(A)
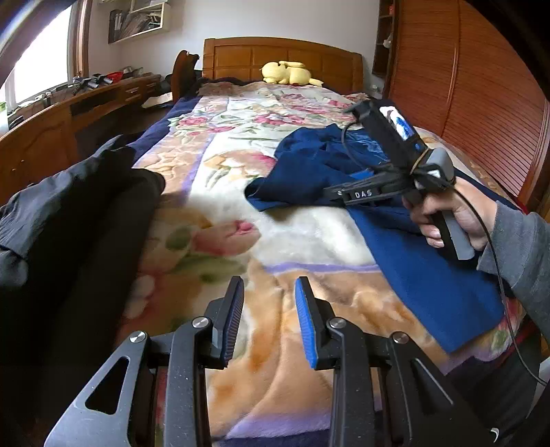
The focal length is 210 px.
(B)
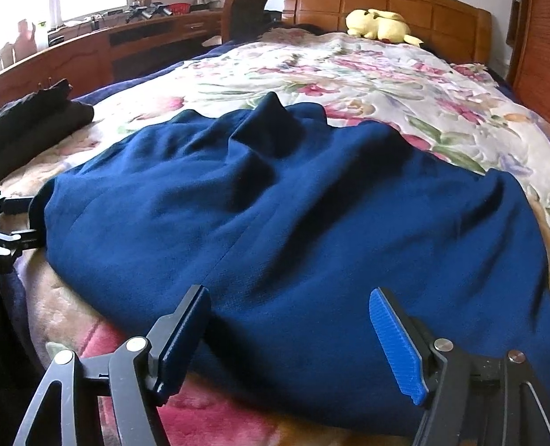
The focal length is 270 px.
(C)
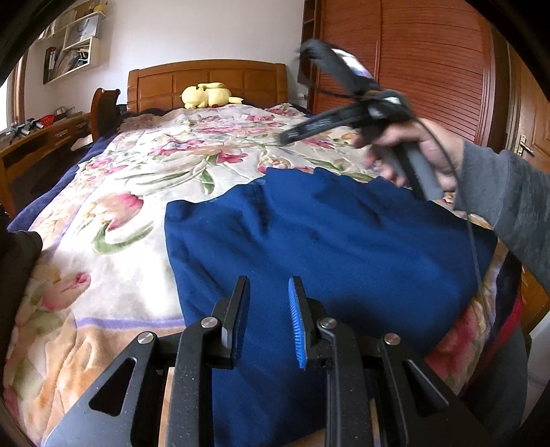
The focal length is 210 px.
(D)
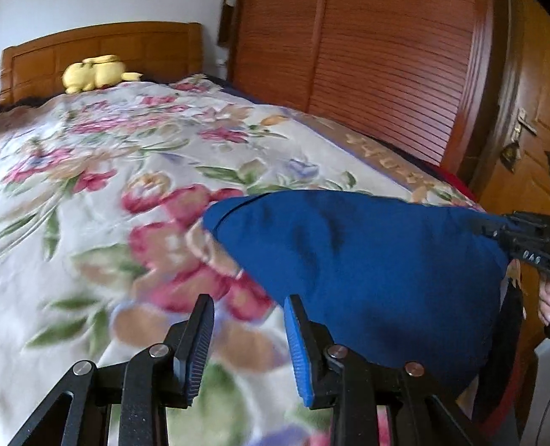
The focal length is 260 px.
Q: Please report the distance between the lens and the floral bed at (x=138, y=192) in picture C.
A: Estimated at 0.358 m.
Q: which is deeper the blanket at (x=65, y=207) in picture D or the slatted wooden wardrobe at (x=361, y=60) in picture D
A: It's the slatted wooden wardrobe.
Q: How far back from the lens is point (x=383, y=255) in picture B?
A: Around 0.174 m.
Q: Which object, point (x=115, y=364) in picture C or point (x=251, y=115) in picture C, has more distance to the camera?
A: I think point (x=251, y=115) in picture C.
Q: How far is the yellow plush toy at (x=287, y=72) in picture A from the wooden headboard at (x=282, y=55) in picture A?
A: About 0.311 m apart.
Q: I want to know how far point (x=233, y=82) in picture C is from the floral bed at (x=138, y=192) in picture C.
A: It comes to 1.632 m.
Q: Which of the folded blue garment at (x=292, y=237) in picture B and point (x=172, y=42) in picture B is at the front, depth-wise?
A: Looks like the folded blue garment at (x=292, y=237) in picture B.
